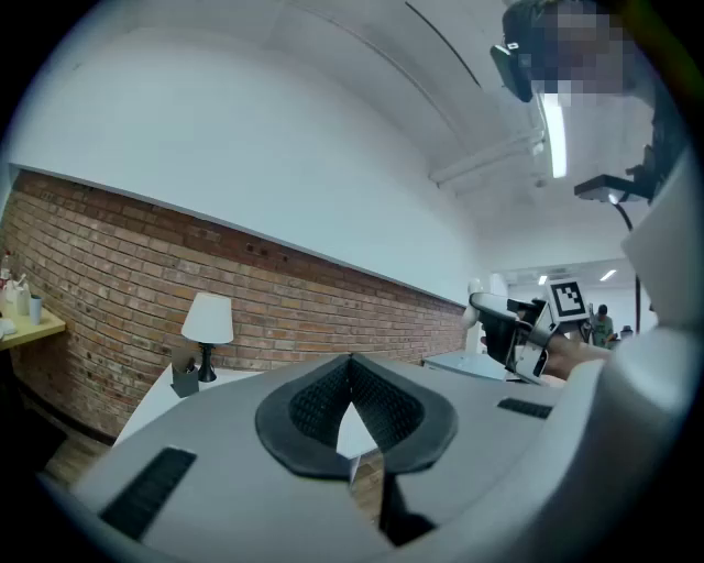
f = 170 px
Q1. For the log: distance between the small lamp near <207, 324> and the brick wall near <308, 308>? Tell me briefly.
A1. Looks like 0.520 m.

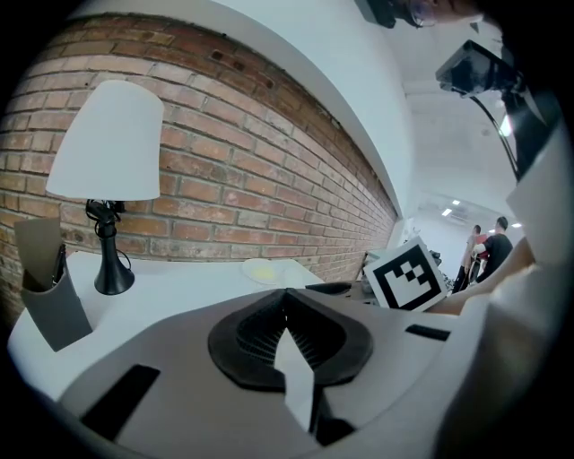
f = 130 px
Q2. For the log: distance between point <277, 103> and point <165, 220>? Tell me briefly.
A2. Looks like 0.491 m.

